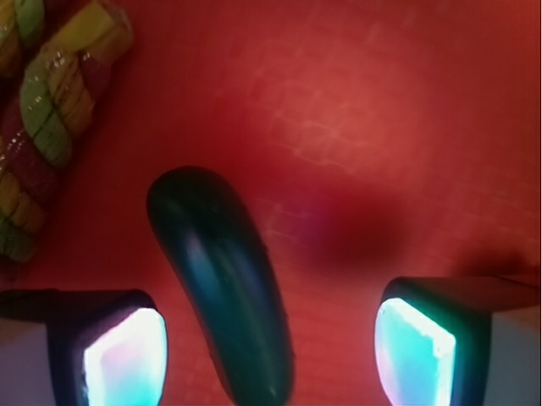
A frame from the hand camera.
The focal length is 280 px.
- the pickle @ (226, 283) depth value: 59 millimetres
- lens-to-point (439, 222) distance: 88 millimetres
- depth to point (87, 146): 73 millimetres
- camera depth of point (254, 288): 61 millimetres
- d(point (258, 58), the pickle @ (226, 283)): 56 millimetres
